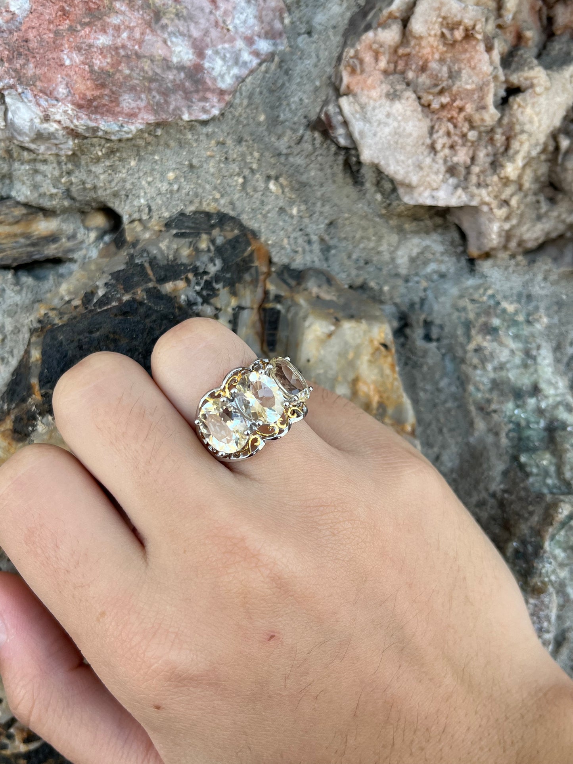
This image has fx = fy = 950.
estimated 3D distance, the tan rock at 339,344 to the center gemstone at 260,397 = 29mm
